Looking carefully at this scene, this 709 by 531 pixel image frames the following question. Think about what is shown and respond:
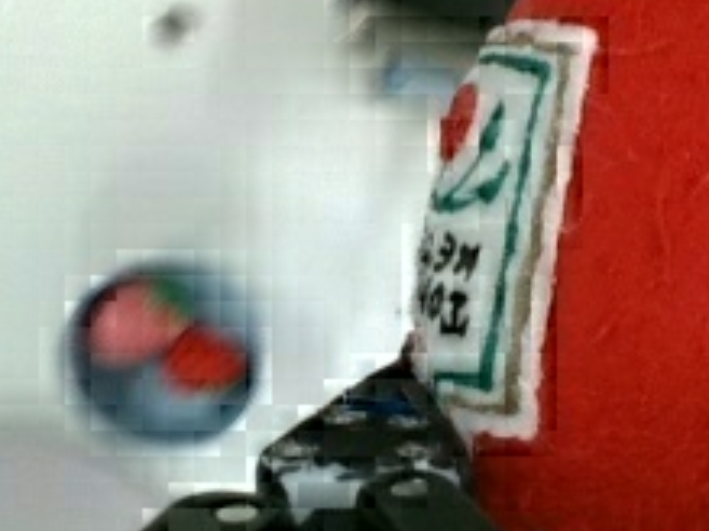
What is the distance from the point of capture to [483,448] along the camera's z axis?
0.444 ft

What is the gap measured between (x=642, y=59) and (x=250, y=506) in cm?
7.0

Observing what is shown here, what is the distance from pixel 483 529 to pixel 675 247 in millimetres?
43

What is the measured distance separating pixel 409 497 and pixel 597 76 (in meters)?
0.06

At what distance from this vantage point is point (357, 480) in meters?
0.12

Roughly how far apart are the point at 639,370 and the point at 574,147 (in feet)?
0.10

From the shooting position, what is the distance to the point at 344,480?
0.12 metres

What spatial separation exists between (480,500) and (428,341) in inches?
0.89

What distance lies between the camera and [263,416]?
541 millimetres

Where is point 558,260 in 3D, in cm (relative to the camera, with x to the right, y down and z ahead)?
(2.6, -0.1, 12.5)

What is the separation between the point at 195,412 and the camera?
1.762ft

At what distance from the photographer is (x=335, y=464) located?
0.12 meters

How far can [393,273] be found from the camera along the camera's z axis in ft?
1.77

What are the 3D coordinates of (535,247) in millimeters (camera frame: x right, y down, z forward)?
(23, -2, 126)

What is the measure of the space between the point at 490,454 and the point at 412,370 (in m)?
0.02

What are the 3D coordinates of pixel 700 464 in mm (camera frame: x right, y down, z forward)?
(45, 26, 130)

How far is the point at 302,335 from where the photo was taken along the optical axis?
0.54m

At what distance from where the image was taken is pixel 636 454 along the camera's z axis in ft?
0.43
